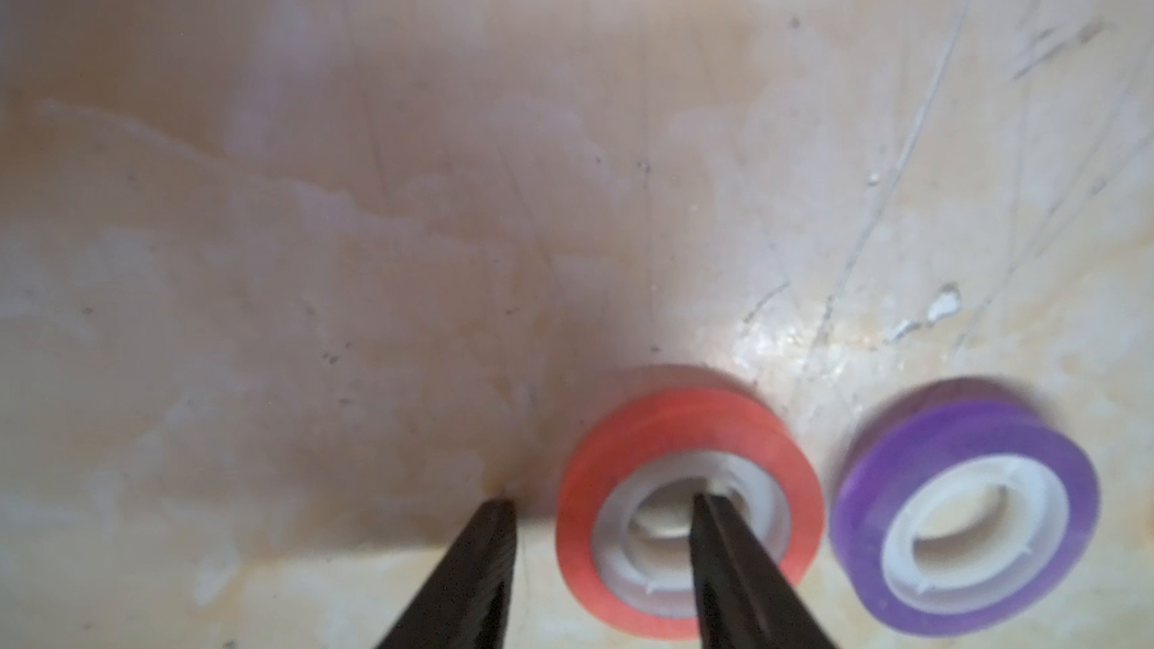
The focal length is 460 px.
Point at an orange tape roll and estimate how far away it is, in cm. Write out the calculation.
Position in the image: (687, 441)
Edges: (562, 574), (797, 446)
Apparent size = sqrt((797 - 562)^2 + (574 - 446)^2) = 268 px
Physical size: about 5.3 cm
Distance = focal length * physical size / apparent size = 460 * 5.3 / 268 = 9.1 cm
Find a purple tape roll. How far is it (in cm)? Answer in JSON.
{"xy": [949, 584], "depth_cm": 10.3}
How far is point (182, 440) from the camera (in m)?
0.085
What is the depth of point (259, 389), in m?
0.083
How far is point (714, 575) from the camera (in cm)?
7.7
